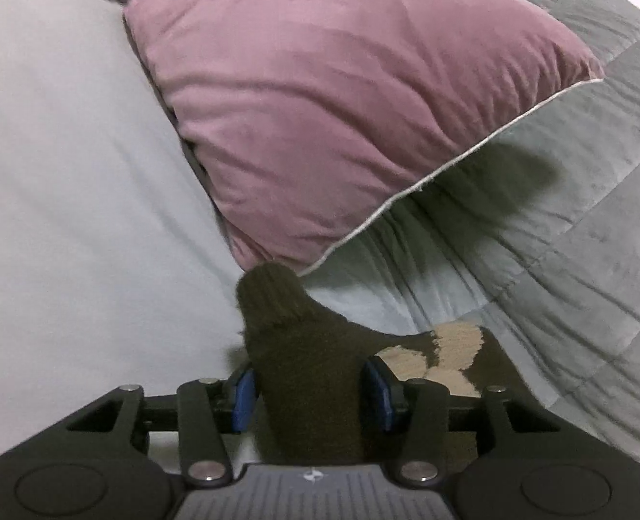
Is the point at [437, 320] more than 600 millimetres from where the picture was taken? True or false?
false
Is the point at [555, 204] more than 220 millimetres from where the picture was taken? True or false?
true
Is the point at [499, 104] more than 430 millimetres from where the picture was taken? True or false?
false
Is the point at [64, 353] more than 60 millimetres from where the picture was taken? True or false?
true
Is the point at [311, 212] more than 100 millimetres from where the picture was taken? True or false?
true
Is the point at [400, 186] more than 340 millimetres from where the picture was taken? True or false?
false
